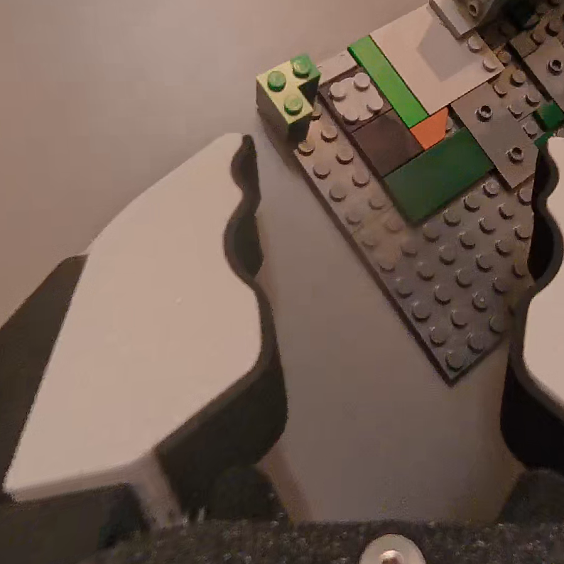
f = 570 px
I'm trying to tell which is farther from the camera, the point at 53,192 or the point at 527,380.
point at 53,192

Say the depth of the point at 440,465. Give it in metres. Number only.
0.159

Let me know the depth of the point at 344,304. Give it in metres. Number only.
0.163

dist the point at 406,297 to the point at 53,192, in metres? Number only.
0.099

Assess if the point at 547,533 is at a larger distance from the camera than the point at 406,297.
no

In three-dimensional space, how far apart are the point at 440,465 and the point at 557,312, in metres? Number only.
0.094

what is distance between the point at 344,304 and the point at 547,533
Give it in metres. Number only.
0.112

